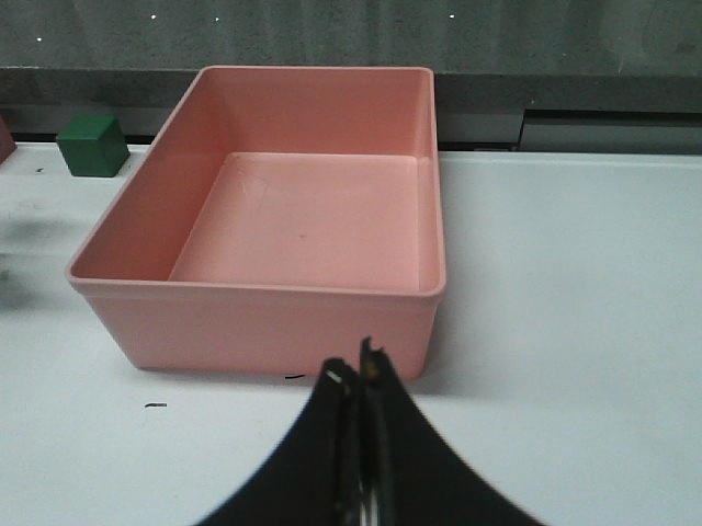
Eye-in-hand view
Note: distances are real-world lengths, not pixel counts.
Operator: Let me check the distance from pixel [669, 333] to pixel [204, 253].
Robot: About 39.7 cm.
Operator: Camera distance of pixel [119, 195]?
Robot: About 40.4 cm.
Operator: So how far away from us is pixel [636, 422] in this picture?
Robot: About 36.9 cm.
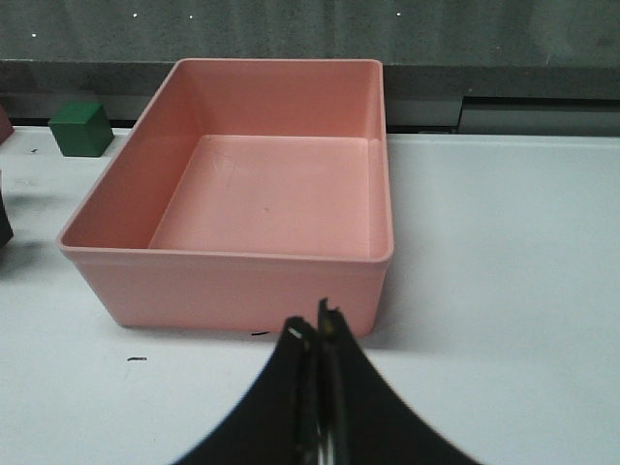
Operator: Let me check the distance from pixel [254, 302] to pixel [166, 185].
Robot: About 21.7 cm.
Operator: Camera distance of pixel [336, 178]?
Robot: About 55.5 cm.
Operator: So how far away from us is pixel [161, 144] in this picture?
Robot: About 50.8 cm.
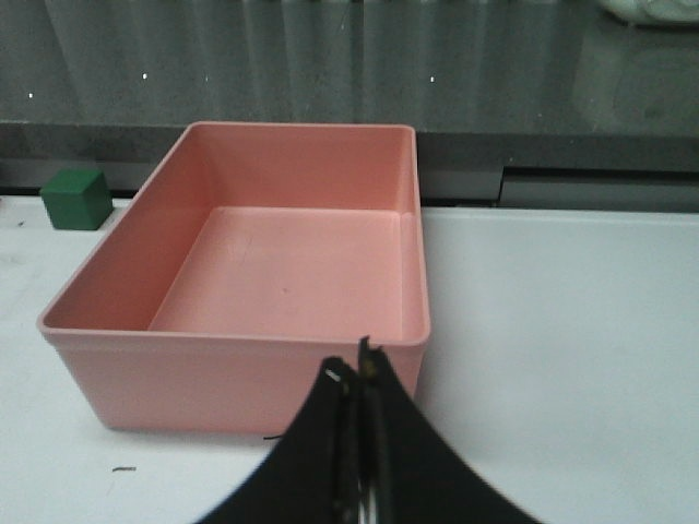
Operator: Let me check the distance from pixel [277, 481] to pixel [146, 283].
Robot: About 43.1 cm.
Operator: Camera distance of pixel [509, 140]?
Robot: About 57.8 cm.
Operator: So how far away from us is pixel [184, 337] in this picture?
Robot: About 32.3 cm.
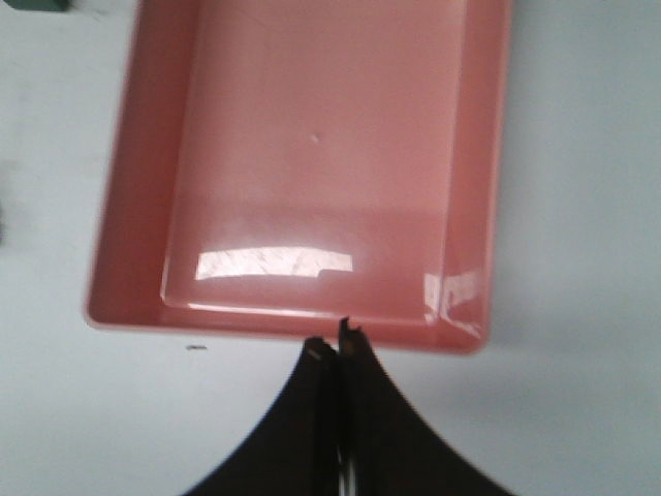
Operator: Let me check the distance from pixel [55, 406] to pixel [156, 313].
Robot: About 11.4 cm.
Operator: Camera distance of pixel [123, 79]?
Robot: About 31.8 cm.
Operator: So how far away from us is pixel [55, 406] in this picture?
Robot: About 40.0 cm.
